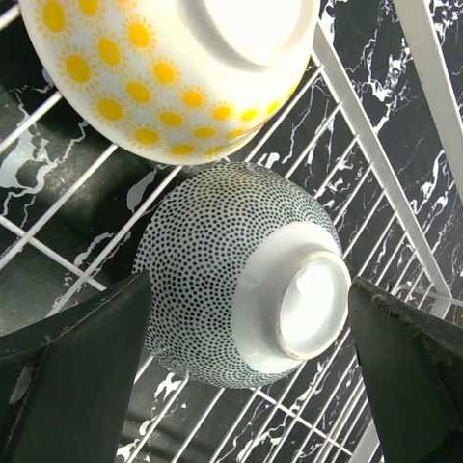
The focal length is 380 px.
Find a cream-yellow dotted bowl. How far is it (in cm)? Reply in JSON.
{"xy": [178, 79], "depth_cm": 12.1}
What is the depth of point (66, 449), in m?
0.084
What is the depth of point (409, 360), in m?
0.088
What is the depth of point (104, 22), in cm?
11.2
